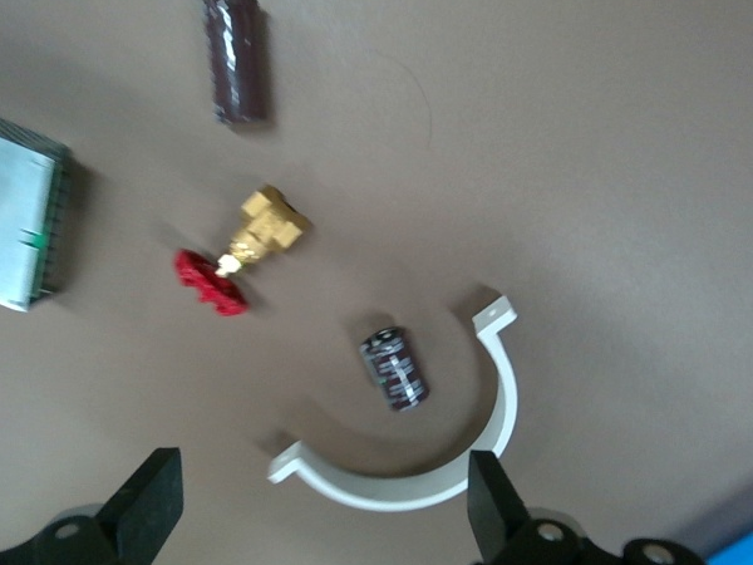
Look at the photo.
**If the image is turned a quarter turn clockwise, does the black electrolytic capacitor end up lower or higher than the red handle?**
lower

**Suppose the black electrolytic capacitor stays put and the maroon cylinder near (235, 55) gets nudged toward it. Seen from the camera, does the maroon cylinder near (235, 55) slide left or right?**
right

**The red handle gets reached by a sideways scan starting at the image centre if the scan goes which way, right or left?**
left

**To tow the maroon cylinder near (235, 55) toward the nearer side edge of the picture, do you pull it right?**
no

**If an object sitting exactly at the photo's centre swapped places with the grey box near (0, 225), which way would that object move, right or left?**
left

